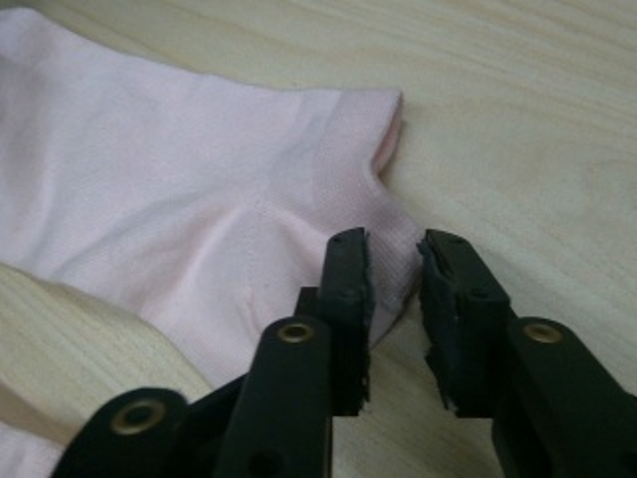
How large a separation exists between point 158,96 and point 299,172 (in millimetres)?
61

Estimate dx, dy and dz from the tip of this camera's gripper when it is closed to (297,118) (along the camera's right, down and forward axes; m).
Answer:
(-0.025, -0.043, 0.012)

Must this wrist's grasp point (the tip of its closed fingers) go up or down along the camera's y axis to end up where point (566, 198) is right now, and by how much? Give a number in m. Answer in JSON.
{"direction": "up", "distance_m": 0.020}

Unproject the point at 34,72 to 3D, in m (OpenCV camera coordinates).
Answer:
(-0.094, -0.055, 0.151)

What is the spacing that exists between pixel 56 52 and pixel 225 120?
72mm

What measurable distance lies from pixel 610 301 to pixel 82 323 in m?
0.145

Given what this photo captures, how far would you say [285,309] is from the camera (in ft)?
0.325

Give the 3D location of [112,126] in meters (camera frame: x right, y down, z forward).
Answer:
(-0.063, -0.035, 0.139)

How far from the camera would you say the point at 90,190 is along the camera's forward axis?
0.130 metres

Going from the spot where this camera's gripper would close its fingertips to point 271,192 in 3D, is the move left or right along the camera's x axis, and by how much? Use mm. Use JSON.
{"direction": "left", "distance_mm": 31}

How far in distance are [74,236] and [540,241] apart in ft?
0.414

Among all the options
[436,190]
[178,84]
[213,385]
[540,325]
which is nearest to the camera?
[540,325]

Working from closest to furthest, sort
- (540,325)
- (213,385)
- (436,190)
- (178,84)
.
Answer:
(540,325), (213,385), (436,190), (178,84)

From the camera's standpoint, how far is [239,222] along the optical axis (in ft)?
0.359

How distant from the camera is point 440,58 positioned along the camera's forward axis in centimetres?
13.4

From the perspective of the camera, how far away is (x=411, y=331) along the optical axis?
0.326 feet

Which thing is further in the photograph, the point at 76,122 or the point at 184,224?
the point at 76,122

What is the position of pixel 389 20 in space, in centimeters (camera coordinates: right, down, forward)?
(2.4, -7.3, 14.2)

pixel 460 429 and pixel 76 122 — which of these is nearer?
pixel 460 429

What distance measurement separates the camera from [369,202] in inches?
3.96

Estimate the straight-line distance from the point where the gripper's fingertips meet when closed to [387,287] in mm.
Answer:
15

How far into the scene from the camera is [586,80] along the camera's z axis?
0.121 meters

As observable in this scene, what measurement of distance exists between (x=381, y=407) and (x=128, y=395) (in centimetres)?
6.4

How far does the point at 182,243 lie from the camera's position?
0.363 ft

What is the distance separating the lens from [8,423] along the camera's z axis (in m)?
0.127

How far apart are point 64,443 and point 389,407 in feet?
0.289
